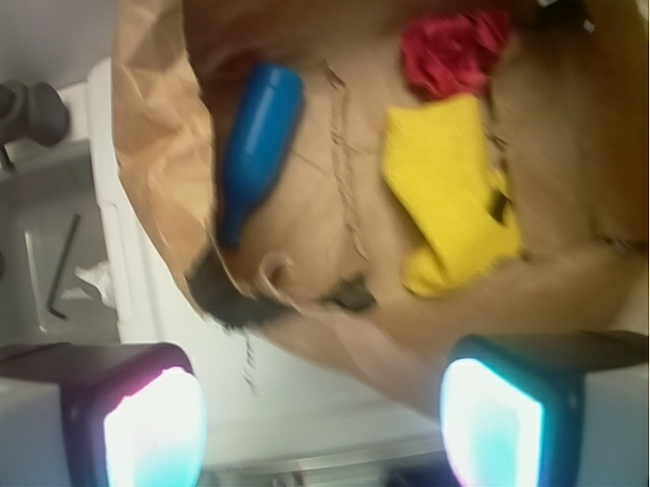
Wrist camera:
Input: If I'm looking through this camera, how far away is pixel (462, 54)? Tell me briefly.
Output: Roughly 194 mm.
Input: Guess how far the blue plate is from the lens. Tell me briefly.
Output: The camera can't see the blue plate from here.
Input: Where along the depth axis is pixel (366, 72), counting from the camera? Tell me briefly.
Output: Roughly 234 mm.
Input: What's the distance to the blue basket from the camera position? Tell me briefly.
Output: I can't find the blue basket in this picture.
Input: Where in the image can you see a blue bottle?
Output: (258, 143)
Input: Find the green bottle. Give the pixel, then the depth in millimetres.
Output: I'd need a view that shows the green bottle, and this one doesn't.
